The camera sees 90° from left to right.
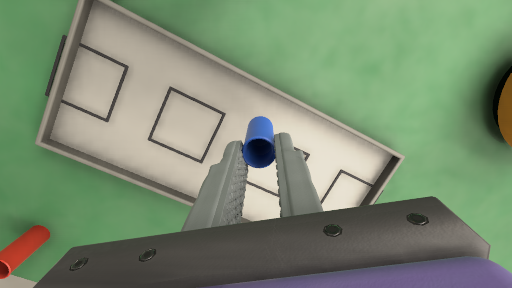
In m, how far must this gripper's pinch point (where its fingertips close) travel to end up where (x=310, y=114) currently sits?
0.103

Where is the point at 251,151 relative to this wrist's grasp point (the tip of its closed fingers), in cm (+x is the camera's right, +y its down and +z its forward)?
(-0.7, 0.0, 0.6)

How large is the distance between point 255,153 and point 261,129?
2.0 cm

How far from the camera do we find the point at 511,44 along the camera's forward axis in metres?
0.268

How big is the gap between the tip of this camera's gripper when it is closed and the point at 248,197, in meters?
0.116

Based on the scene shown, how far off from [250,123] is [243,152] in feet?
0.146

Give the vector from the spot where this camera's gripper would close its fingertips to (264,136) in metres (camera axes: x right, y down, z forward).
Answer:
(0.002, -0.011, -0.016)

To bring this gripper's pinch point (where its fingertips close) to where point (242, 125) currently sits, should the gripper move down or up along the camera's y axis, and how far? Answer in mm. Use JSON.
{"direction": "up", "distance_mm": 25}

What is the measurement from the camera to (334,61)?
261 mm

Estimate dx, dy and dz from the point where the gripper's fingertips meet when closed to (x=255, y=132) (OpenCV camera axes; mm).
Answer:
(-4, -14, -7)

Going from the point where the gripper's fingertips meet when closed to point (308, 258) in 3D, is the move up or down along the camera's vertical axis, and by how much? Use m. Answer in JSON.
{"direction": "down", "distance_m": 0.020}

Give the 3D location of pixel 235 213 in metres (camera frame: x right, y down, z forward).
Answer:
(-0.010, 0.033, 0.121)

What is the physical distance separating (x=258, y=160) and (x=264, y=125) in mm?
29

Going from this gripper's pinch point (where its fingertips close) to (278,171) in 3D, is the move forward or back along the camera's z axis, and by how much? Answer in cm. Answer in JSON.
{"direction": "back", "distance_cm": 6.0}

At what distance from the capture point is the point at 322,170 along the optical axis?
0.285 metres

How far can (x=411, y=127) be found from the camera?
287 mm

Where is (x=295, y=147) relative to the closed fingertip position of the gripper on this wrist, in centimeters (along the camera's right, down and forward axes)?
(3.9, -0.2, 8.7)

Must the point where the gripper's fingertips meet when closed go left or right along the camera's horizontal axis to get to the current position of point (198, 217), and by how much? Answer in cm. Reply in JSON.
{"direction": "left", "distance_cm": 2.6}

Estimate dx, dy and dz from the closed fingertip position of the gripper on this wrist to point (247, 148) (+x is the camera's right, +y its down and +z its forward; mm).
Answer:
(-10, -3, 1)

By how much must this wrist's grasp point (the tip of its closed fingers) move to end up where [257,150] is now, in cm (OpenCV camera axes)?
(-0.2, -0.1, 1.3)
